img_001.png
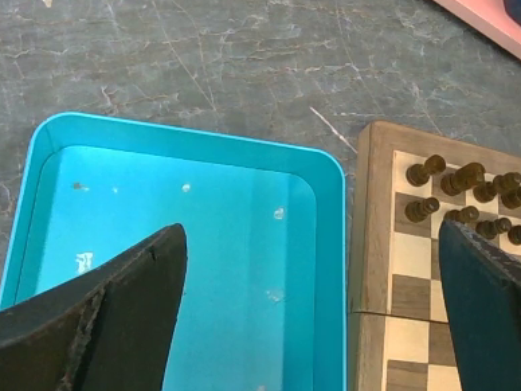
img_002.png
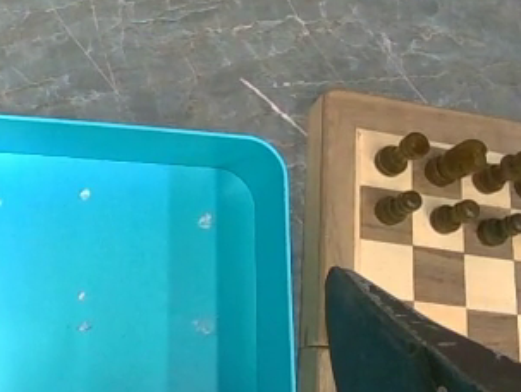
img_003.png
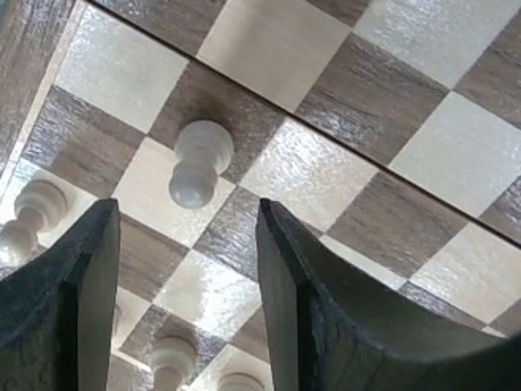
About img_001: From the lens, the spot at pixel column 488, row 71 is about 46.4 centimeters away.
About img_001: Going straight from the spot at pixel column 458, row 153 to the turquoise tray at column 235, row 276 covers 19.6 centimeters.
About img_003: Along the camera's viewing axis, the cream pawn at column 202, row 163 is 16.5 centimeters out.
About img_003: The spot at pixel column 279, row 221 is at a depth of 12.9 centimeters.
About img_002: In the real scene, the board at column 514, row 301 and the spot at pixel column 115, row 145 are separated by 23.1 centimeters, point to point.
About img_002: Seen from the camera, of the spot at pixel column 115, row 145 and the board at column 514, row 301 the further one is the board at column 514, row 301.
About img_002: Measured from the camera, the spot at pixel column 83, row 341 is 33.0 centimeters away.
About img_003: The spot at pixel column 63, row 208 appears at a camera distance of 19.2 centimeters.
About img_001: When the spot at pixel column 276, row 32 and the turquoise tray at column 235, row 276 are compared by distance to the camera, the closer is the turquoise tray at column 235, row 276.
